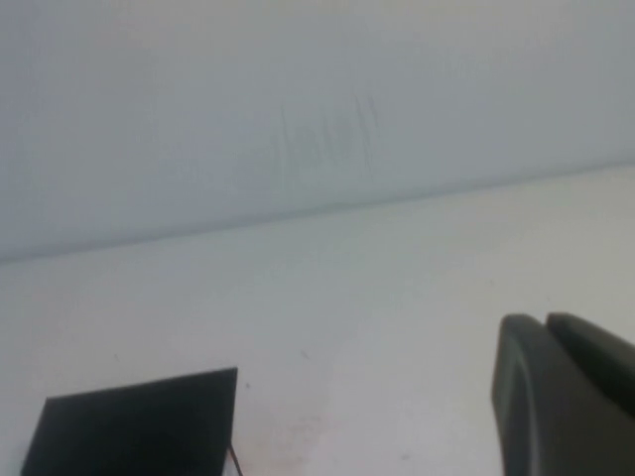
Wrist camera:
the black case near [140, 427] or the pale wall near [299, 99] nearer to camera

the black case

